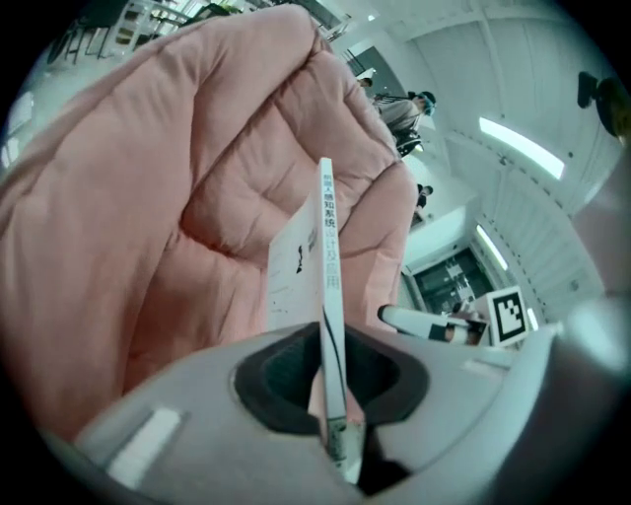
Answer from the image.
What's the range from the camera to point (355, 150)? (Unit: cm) 31.2 centimeters
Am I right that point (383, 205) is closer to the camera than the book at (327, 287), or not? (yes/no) no
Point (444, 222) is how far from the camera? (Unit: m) 2.873 meters
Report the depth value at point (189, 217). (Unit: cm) 20.7 centimeters
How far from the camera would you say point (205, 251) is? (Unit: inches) 9.4 inches
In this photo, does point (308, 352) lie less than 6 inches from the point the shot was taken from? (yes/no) yes
